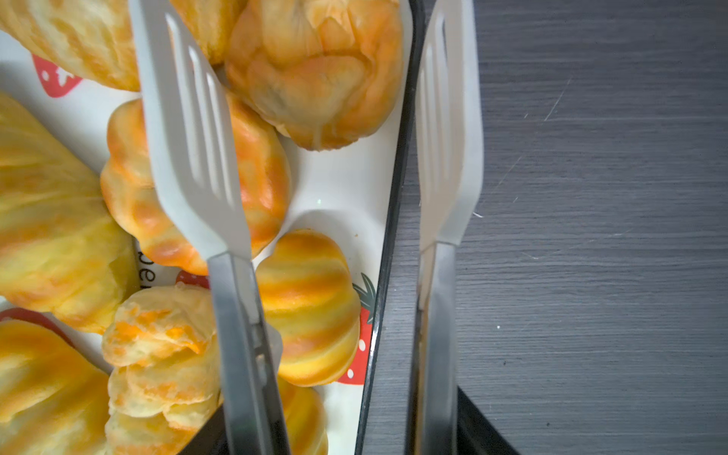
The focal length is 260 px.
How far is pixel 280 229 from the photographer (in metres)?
0.161

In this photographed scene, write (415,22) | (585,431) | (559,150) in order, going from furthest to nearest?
1. (585,431)
2. (559,150)
3. (415,22)

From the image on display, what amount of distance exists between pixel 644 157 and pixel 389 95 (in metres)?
0.182

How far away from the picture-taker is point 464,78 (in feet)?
0.206

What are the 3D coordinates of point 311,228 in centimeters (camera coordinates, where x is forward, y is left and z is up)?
(17.1, 2.4, 0.1)

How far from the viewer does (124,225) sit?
0.146 metres

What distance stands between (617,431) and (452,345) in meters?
0.266

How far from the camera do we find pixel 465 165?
6.2 centimetres

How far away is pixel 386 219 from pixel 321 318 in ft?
0.235

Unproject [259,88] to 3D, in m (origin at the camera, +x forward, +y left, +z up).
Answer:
(0.113, 0.039, 0.059)

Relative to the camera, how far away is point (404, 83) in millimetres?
146

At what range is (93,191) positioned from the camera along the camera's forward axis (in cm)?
14.7

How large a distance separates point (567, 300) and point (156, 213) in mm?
277

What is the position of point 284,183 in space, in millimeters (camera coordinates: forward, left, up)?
(148, 36, 25)

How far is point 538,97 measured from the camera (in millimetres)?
161

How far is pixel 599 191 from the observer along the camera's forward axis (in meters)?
0.171

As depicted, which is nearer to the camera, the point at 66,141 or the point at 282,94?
the point at 282,94

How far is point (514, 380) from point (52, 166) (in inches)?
12.89

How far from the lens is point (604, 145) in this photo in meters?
0.166

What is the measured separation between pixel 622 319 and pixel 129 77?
0.347m

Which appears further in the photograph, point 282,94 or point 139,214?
point 139,214

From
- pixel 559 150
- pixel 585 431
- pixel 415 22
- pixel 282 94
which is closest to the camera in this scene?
pixel 282 94
